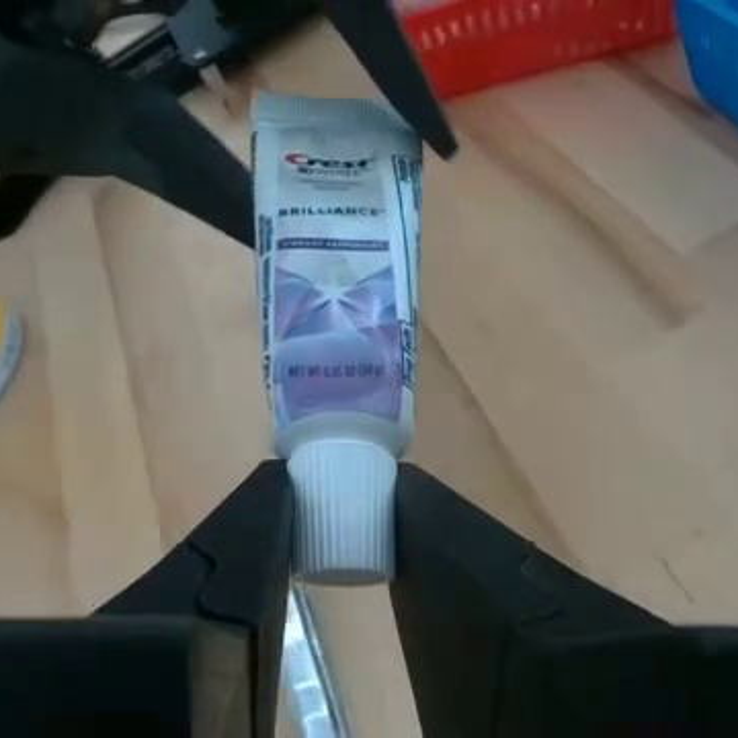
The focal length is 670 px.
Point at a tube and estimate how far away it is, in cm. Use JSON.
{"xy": [339, 150], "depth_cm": 12.7}
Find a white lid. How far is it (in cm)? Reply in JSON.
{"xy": [343, 468], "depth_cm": 9.2}
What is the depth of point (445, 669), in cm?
7.5
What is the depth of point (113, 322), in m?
0.363
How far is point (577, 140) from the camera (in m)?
0.294
